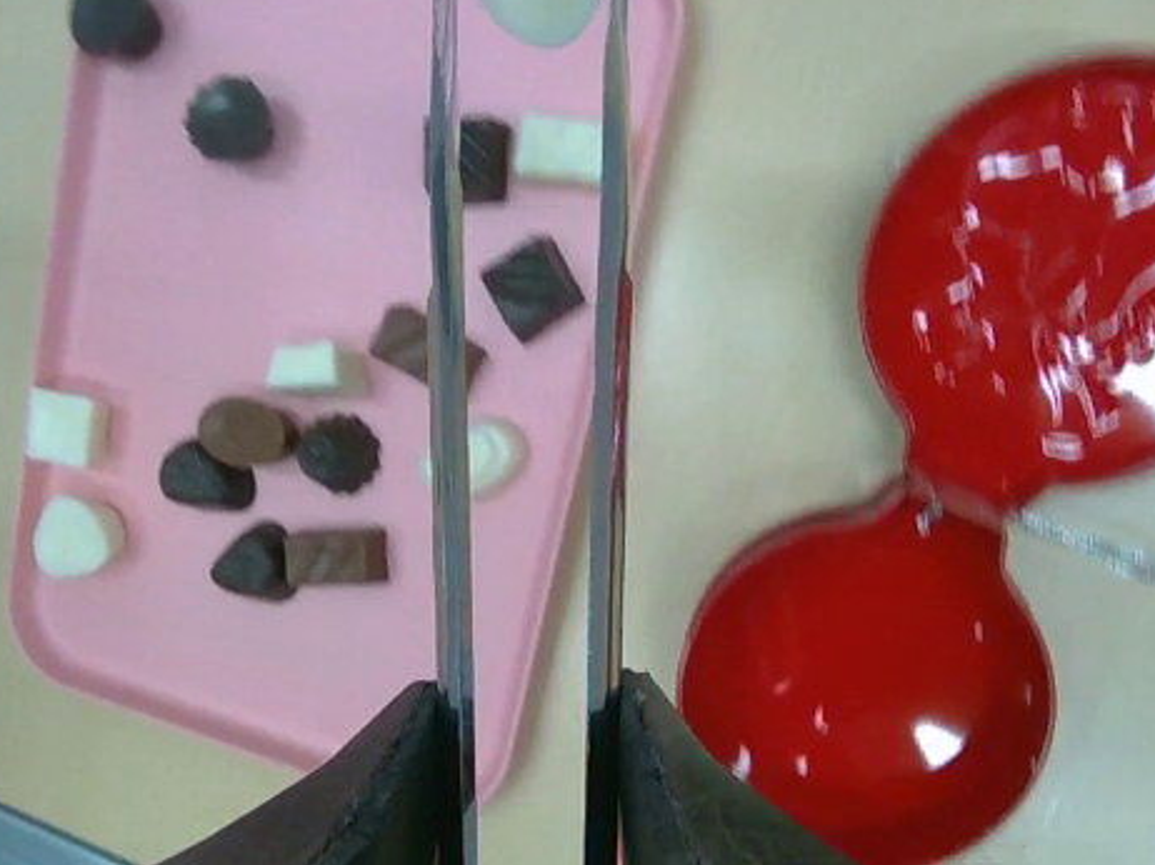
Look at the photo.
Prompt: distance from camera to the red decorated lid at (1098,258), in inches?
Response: 11 inches.

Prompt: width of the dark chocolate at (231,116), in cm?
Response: 3 centimeters.

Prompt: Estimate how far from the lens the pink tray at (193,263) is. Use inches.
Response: 14 inches.

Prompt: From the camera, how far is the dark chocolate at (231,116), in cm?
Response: 32 centimeters.

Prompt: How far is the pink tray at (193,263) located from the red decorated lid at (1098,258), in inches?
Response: 12 inches.

